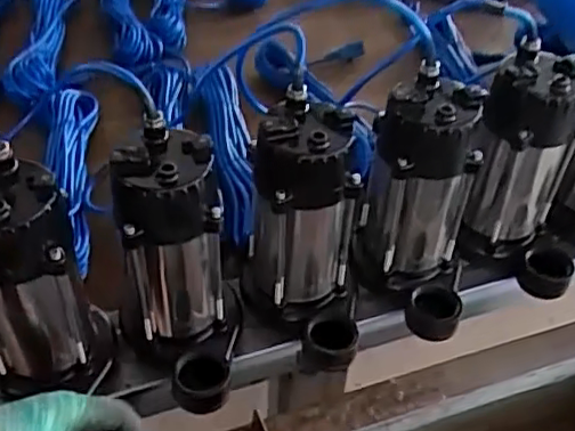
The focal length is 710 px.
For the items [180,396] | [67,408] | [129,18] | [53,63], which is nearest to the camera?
[67,408]

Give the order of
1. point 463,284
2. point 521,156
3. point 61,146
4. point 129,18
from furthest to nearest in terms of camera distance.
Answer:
point 129,18
point 61,146
point 463,284
point 521,156

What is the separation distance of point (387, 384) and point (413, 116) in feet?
0.899

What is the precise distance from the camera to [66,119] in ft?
3.268

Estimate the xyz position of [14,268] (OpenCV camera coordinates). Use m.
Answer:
(-0.220, 0.043, 0.566)

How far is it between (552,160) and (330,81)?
19.55 inches

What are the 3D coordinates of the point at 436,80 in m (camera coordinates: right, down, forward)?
(0.148, -0.134, 0.709)

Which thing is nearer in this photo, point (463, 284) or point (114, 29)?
point (463, 284)

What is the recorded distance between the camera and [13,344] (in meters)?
0.642

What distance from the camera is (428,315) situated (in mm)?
766

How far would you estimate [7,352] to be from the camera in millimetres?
650

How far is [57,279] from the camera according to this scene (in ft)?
1.946

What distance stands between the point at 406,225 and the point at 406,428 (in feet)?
0.688

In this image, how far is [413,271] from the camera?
786mm

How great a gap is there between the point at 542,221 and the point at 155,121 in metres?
0.486

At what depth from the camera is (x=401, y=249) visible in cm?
80.3

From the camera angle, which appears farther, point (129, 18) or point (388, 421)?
point (129, 18)

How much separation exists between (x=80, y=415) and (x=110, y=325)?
217 millimetres

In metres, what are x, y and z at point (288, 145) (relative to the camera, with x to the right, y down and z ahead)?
(0.000, -0.063, 0.632)

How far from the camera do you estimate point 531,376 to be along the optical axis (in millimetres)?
751

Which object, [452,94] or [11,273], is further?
[452,94]

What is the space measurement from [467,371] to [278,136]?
12.97 inches

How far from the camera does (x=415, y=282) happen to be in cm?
78.4
